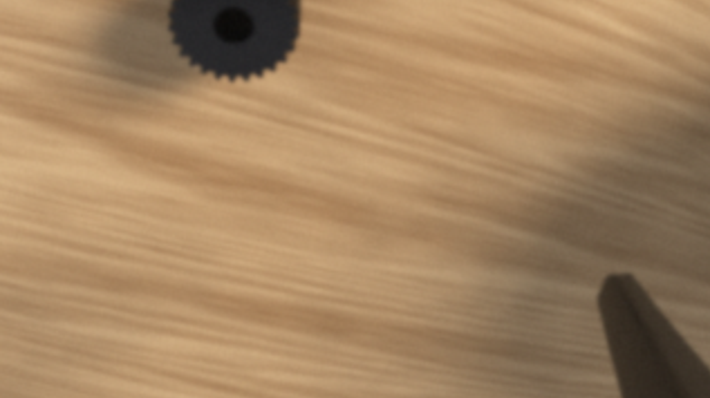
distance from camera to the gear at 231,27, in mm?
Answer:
139 millimeters
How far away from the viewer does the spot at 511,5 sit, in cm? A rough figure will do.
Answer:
15 centimeters
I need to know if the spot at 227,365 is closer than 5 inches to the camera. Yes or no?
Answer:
no
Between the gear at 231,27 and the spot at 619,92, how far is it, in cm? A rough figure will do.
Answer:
9 centimeters
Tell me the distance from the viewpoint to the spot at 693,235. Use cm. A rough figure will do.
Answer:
19 centimeters
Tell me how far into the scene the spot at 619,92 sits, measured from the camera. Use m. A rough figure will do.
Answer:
0.16 meters
